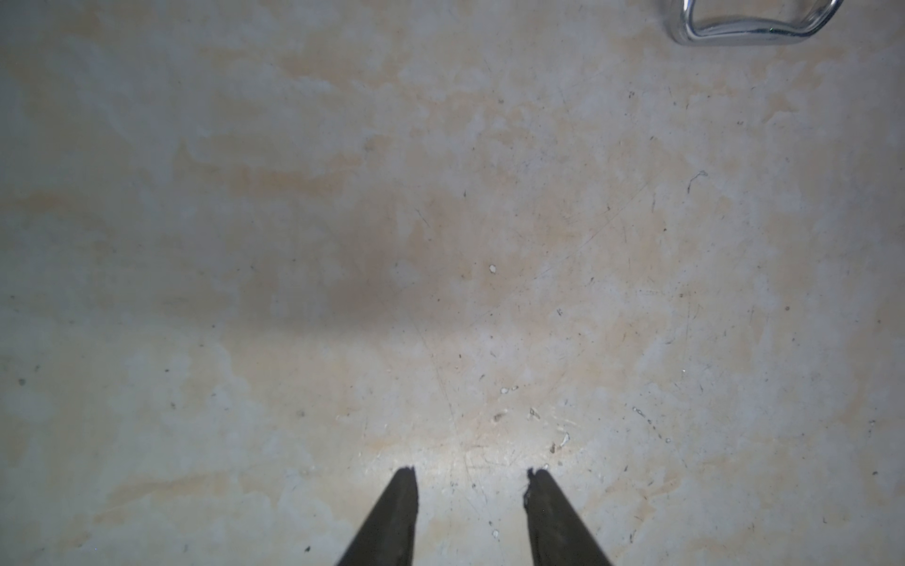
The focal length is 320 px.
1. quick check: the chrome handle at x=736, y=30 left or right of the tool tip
right
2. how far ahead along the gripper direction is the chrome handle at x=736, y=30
156 millimeters
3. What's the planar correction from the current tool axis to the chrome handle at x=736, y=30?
right: 156 millimeters, then up: 129 millimeters
